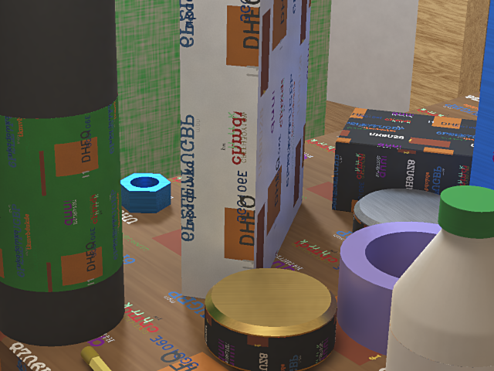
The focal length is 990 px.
Could you estimate how far the nut at pixel x=145, y=193 is from the camera?
82.8 centimeters

Distance of pixel x=269, y=348 from the lens?
60.2 centimeters

Estimate, in the real 3D scene, the distance from the nut at pixel x=145, y=193 to the can at pixel x=270, y=321.
25.3 centimeters

How far back from the lens is the can at pixel x=270, y=321?
60.7 centimeters

Tell me how far into the scene pixel x=268, y=272 sits, measured from the camera.
66.6 centimeters

